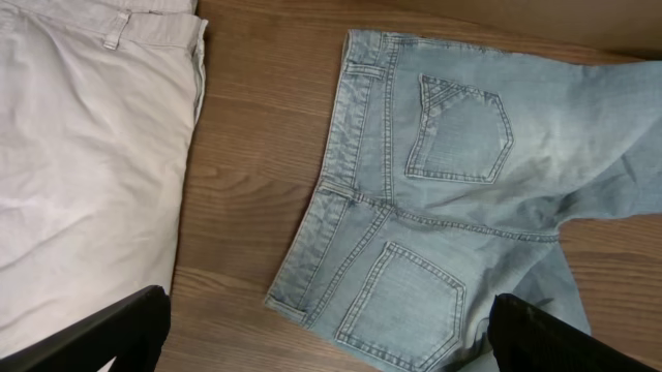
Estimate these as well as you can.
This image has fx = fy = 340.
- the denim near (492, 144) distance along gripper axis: 31.9 centimetres
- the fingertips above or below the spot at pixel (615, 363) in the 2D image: above
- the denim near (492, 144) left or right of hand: right
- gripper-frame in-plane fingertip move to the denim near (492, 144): 19.5 centimetres right and 6.0 centimetres down
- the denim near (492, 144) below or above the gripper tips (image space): above
